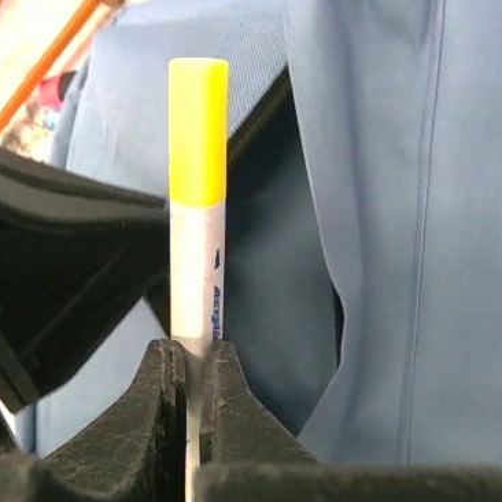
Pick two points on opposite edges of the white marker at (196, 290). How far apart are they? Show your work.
True size ~ 1.2 cm
Opposite edges: (170, 290), (222, 290)
Size in pixels = 222 - 170 = 52 px
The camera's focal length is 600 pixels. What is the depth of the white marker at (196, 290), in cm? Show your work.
Depth = focal length * true size / size in pixels = 600 * 1.2 / 52 = 13.8 cm
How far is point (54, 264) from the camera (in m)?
0.16
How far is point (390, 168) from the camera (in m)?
0.22
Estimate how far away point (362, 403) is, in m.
0.21
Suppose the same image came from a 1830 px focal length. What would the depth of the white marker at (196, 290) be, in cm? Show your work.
Depth = focal length * true size / size in pixels = 1830 * 1.2 / 52 = 42.2 cm
